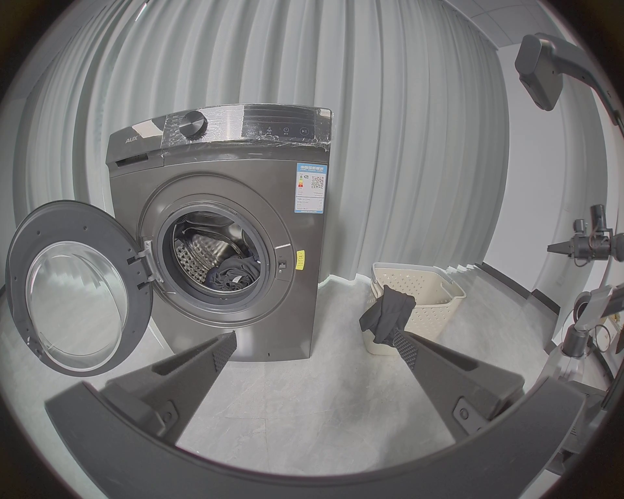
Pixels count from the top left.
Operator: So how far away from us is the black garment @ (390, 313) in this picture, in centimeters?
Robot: Somewhere near 49.5 cm.
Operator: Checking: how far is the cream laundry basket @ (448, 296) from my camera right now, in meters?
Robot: 0.616 m from the camera.
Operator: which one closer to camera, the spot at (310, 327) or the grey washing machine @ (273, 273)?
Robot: The grey washing machine @ (273, 273) is in front.
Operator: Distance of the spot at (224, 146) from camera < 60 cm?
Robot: Yes.
